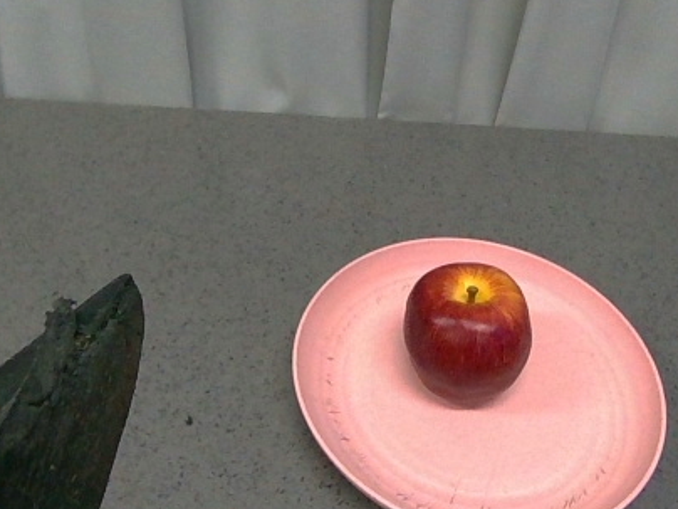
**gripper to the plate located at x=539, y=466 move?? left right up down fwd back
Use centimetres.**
9.7 centimeters right, 27.0 centimeters down, 16.9 centimeters forward

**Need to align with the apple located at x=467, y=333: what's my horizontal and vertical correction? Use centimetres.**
5.4 centimeters right, 19.9 centimeters down

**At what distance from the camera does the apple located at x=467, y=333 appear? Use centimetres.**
37.7 centimeters

